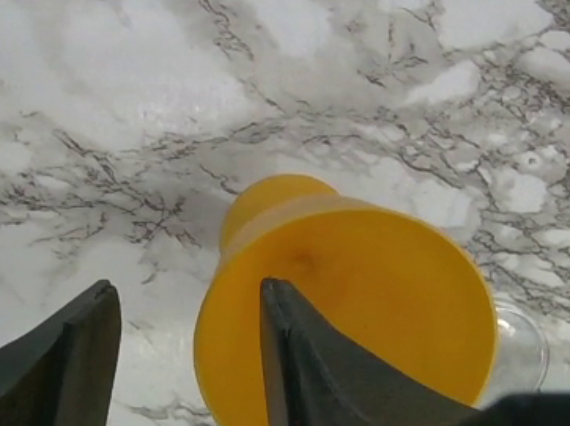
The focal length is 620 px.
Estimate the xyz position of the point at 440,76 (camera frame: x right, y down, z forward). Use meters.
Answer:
(0.081, -0.072, 0.334)

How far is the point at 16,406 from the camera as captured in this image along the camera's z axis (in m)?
0.075

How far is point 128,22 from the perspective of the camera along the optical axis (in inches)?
12.46

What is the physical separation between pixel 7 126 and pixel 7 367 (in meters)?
0.265

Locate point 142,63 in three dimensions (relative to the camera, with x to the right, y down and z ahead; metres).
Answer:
(-0.075, -0.079, 0.320)

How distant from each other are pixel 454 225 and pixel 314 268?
186mm

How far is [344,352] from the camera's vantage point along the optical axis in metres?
0.098

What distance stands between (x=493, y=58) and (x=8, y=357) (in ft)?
1.002

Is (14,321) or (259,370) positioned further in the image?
(14,321)

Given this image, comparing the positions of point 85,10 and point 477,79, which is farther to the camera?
point 477,79

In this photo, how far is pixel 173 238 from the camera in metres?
0.333

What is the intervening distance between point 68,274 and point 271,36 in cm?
16.9

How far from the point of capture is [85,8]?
0.314 m

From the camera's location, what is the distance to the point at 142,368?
0.341 metres

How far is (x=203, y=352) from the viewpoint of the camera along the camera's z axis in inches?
6.82

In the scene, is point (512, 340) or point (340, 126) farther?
point (512, 340)

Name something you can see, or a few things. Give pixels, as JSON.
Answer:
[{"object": "orange wine glass", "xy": [370, 310]}]

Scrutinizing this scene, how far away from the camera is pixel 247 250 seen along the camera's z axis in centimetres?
17.0
